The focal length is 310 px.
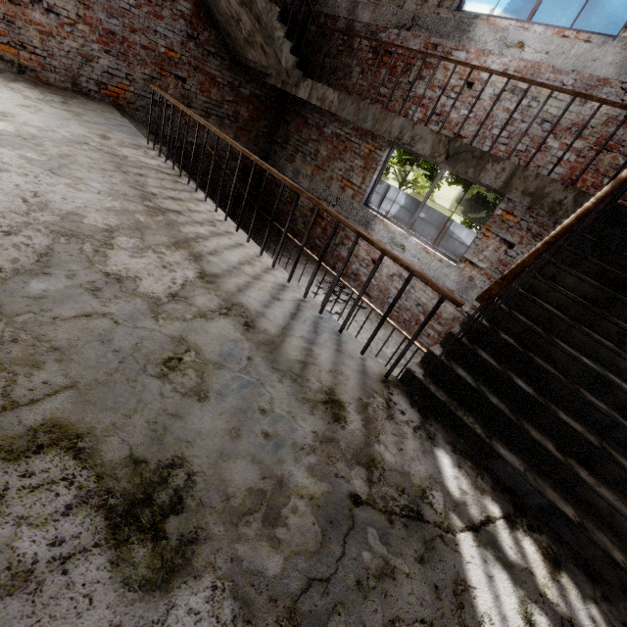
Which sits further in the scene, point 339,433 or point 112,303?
point 112,303

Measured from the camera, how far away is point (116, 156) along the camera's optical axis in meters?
4.03

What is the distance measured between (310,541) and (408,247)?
6.02m

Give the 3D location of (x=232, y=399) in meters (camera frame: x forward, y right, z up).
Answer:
(1.74, -0.45, -0.48)

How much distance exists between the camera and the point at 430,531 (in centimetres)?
156

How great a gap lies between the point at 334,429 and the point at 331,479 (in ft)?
1.00

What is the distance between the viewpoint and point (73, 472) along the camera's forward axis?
1.20 metres

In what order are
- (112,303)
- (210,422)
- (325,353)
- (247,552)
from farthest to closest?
1. (325,353)
2. (112,303)
3. (210,422)
4. (247,552)

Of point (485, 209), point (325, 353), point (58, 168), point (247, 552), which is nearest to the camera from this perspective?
point (247, 552)

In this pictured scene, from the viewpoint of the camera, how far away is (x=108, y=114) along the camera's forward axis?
5.52 meters

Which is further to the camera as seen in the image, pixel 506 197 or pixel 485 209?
pixel 485 209

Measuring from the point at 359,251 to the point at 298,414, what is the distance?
237 inches

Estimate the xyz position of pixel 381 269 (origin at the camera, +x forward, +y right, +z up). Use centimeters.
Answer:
(702, 152, 98)

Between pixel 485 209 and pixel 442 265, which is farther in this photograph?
pixel 485 209

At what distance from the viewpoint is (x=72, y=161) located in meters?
3.41

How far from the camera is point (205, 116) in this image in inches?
292

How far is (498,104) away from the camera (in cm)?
511

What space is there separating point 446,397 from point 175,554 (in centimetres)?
188

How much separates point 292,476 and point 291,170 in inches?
333

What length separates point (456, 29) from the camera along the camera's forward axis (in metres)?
5.38

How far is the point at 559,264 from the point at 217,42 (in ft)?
25.7

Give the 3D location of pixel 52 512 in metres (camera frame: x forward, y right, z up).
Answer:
(1.09, -0.90, -0.69)

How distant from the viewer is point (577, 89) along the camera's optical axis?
444 centimetres
